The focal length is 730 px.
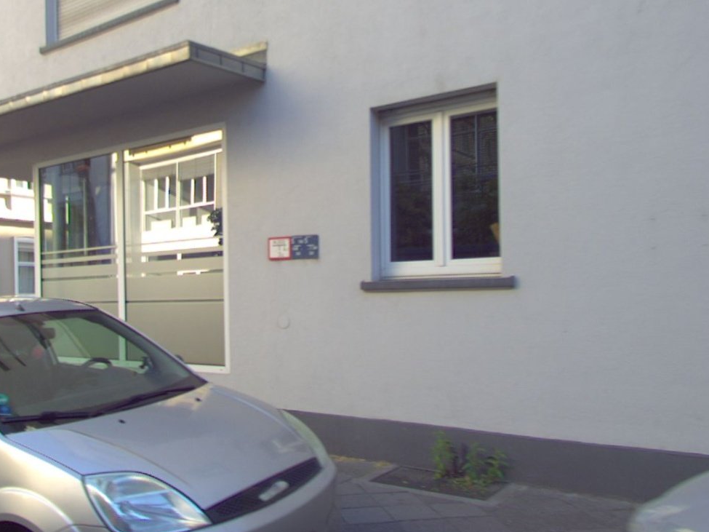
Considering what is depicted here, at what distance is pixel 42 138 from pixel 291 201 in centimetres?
383

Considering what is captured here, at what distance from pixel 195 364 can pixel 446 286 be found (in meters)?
2.29

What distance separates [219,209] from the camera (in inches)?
280

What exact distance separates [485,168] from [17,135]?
224 inches

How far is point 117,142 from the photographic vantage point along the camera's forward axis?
7688 mm

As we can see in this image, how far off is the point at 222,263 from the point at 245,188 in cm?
77

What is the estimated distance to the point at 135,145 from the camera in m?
7.55

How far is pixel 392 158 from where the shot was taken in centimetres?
628

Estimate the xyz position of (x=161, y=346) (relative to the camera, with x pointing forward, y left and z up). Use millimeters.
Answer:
(4171, 1138, -458)

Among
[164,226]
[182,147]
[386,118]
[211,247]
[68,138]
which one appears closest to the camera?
[386,118]

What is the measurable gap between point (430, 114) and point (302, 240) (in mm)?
1463

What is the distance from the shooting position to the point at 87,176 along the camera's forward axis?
9.23m

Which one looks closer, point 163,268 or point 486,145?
point 163,268

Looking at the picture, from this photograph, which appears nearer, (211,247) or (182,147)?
(211,247)

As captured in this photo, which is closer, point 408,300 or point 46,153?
point 408,300

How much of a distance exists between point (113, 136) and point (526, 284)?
15.5 feet

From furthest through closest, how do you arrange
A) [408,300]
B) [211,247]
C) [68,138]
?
1. [68,138]
2. [211,247]
3. [408,300]

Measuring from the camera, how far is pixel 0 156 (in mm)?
8825

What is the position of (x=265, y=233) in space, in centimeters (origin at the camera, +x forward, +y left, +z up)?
(661, 82, 29)

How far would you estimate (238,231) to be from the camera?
677 centimetres

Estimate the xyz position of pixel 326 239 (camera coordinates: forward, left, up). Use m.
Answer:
(6.29, 0.25, 0.22)

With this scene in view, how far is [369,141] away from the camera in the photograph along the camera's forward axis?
241 inches

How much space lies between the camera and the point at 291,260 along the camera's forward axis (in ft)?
21.2
